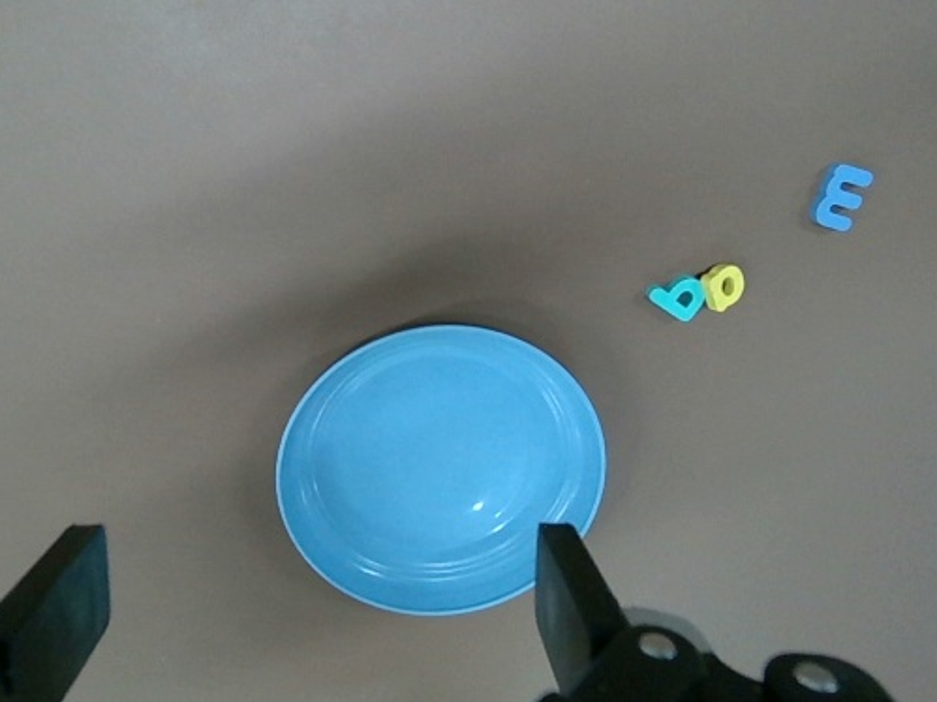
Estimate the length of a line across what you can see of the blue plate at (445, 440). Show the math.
Real span ≈ 19.5 cm
Edges: (330, 580), (548, 355)
Span in pixels = sqrt((548 - 330)^2 + (580 - 355)^2) = 313 px
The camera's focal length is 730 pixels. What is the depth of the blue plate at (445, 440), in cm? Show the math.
Depth = focal length * real span / span in pixels = 730 * 19.5 / 313 = 45.5 cm
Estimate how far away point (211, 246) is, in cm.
41.2
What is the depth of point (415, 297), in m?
0.426
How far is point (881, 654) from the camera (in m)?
0.517
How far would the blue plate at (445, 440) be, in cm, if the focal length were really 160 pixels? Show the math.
Depth = focal length * real span / span in pixels = 160 * 19.5 / 313 = 10.0 cm
